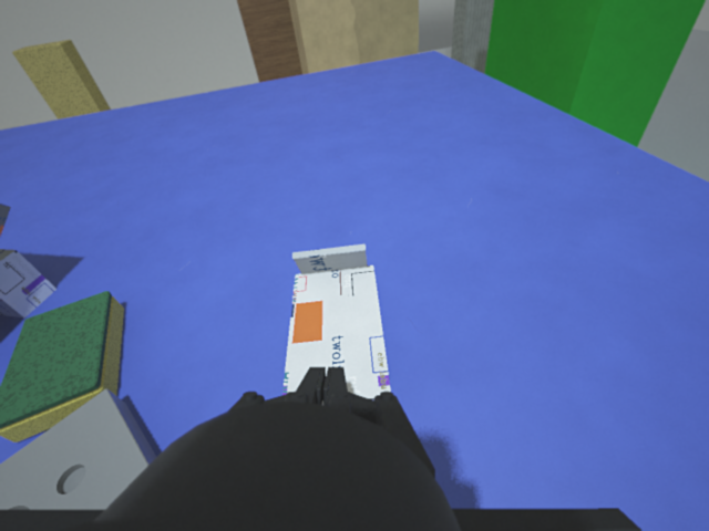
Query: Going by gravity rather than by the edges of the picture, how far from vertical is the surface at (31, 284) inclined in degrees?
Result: 0 deg.
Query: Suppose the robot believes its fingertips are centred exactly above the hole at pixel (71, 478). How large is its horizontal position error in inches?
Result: 6 inches.
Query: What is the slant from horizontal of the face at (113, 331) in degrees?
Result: 89 deg.
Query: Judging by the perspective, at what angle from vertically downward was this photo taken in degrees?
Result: 47 deg.
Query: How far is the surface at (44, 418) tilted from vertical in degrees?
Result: 2 deg.
